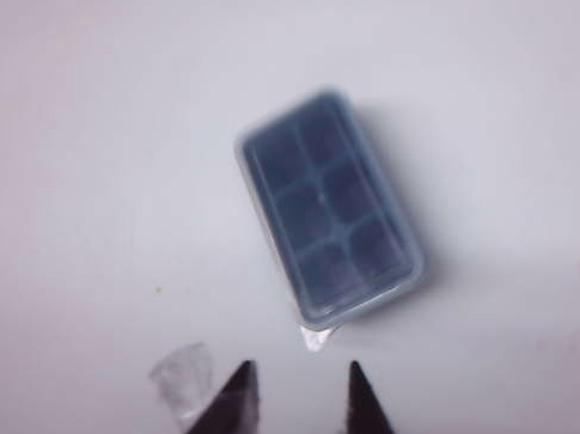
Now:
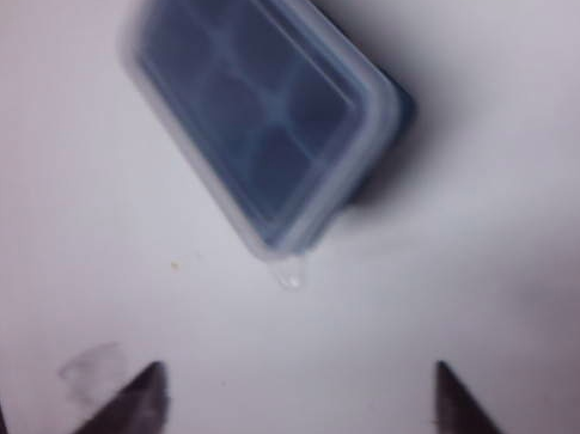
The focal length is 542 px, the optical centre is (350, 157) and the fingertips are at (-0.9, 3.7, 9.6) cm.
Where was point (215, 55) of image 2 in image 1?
[307, 178]
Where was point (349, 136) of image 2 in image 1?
[394, 280]
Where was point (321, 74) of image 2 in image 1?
[386, 232]
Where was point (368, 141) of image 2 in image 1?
[404, 287]
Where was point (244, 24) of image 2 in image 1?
[340, 173]
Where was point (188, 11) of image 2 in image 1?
[296, 140]
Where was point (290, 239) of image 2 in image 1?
[325, 322]
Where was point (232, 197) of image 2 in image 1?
[286, 276]
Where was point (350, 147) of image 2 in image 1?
[393, 286]
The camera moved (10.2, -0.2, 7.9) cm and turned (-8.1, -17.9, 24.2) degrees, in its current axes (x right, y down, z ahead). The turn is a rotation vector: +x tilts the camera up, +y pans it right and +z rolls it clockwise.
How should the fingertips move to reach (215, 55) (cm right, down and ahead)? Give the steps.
Match in image 1: (307, 178)
Lens distortion: small
With the camera's turn undone = (307, 178) rotated by (8.1, 17.9, -24.2) degrees = (470, 82)
Disparity in x = 470 - 215 = 255 px
Pixels from centre = 470 - 350 = 120 px
Depth = (focal length * move right - pixels from centre * move ahead) / disparity = (542 * 10.2 - 120 * 7.9) / 255 = (5528.4 - 948) / 255 = 4580.4 / 255 = 18.0 cm
Right of the camera = (x - centre x) * depth / focal length = (215 - 350) * 18.0 / 542 = -4.5 cm
Down from the camera = (y - centre y) * depth / focal length = (55 - 157) * 18.0 / 542 = -3.4 cm
Offset = (right, down, depth) - fingertips = (-4.5, -3.4, 18.0) - (-0.9, 3.7, 9.6) = (-3.6, -7.1, 8.4) cm
Would closing now pinch that exact spot? no
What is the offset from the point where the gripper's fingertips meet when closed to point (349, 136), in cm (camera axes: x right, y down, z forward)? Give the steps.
Match in image 1: (394, 280)
Lens distortion: small
With the camera's turn undone = (394, 280) rotated by (8.1, 17.9, -24.2) degrees = (603, 143)
Disparity in x = 603 - 349 = 254 px
Pixels from centre = 603 - 350 = 253 px
Depth = (focal length * move right - pixels from centre * move ahead) / disparity = (542 * 10.2 - 253 * 7.9) / 254 = (5528.4 - 1998.7) / 254 = 3529.7 / 254 = 13.9 cm
Right of the camera = (x - centre x) * depth / focal length = (349 - 350) * 13.9 / 542 = 0.0 cm
Down from the camera = (y - centre y) * depth / focal length = (136 - 157) * 13.9 / 542 = -0.5 cm
Offset = (right, down, depth) - fingertips = (0.0, -0.5, 13.9) - (-0.9, 3.7, 9.6) = (0.9, -4.2, 4.3) cm
Would closing now pinch that exact spot? no
